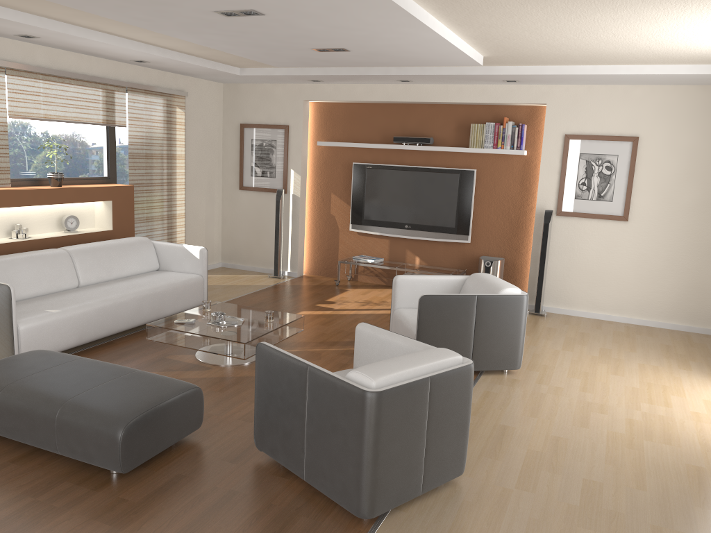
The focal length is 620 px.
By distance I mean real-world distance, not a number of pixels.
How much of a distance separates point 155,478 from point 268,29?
3074 millimetres

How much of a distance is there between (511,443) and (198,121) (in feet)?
19.4

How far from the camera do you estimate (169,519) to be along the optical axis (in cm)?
279

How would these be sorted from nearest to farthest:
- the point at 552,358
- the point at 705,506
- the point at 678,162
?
1. the point at 705,506
2. the point at 552,358
3. the point at 678,162

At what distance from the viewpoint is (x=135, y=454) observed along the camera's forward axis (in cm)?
308

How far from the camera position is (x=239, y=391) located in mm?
4299

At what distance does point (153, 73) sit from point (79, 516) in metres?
5.55

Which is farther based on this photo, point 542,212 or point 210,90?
point 210,90

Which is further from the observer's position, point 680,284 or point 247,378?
point 680,284

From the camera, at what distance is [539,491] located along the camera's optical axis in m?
3.18

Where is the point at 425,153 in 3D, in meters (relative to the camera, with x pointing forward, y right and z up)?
(7.59, 0.87, 1.39)

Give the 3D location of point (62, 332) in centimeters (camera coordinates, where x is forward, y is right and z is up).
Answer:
(469, -223, -50)

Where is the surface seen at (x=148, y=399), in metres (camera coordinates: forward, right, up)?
(3.25, -1.09, -0.70)

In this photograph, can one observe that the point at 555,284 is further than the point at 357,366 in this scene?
Yes

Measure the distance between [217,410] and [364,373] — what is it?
5.17ft

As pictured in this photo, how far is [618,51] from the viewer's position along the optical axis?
498 cm

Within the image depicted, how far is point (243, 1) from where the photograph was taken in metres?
3.59

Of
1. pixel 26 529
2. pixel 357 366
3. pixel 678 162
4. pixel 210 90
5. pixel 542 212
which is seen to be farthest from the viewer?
pixel 210 90

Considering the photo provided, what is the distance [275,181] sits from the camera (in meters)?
8.19

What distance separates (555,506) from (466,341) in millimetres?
1802

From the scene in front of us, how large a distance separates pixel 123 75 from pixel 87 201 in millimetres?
1479

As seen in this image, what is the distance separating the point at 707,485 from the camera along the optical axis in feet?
10.9

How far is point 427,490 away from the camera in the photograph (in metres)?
3.02
